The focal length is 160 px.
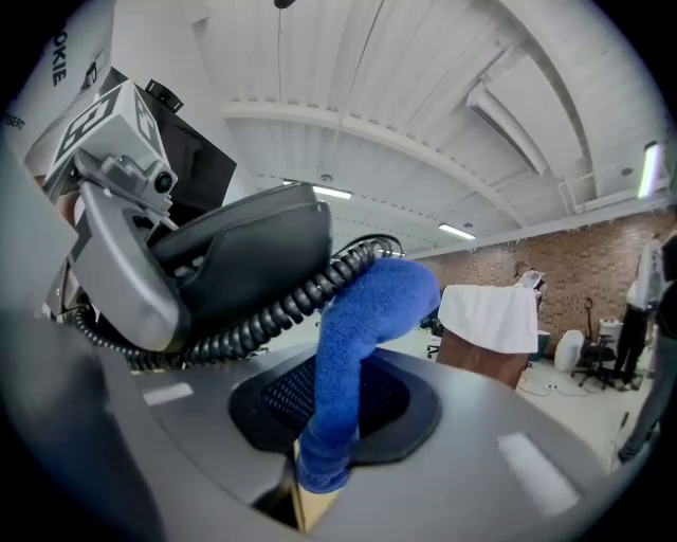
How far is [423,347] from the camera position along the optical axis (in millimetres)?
2456

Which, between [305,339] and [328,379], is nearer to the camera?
[328,379]

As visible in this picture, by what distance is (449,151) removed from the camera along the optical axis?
1542 mm

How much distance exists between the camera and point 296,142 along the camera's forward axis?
186.8cm

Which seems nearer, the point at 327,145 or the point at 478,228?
the point at 327,145

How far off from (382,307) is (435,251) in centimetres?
553.3

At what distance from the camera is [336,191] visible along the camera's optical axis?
91.61 inches

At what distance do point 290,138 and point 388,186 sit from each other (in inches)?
69.50

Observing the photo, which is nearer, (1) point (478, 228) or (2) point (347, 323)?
(2) point (347, 323)

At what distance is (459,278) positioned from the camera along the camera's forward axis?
3.676m

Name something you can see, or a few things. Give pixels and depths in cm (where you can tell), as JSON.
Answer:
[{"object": "cloth", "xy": [360, 340], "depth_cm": 7.8}, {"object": "coiled cord", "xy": [269, 313]}, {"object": "handset", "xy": [243, 253]}]

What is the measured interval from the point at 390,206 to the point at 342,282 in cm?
350.0

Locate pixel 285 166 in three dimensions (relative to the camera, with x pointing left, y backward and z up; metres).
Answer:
(0.954, -2.421, 1.727)

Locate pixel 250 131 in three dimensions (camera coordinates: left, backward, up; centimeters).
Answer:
(124.3, -164.0, 186.3)

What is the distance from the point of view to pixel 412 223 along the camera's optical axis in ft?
12.299

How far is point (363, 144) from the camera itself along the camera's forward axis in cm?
178.6

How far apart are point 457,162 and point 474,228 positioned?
222.1 centimetres

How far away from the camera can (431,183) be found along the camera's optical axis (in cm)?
222.3
